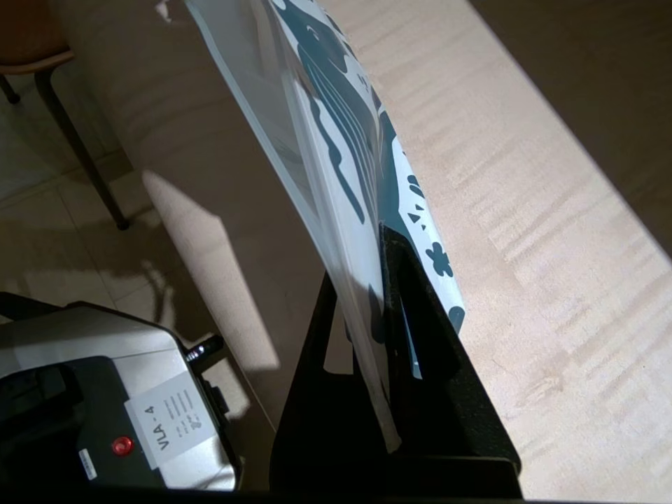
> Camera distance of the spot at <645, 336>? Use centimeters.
~21.7 cm.
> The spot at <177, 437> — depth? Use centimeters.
~62.0 cm.
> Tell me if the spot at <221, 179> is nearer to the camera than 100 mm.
Nope.
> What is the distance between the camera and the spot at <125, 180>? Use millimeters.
~975 mm.
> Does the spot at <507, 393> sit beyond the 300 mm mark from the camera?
Nope.
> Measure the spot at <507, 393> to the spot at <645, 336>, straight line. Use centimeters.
~7.9 cm.
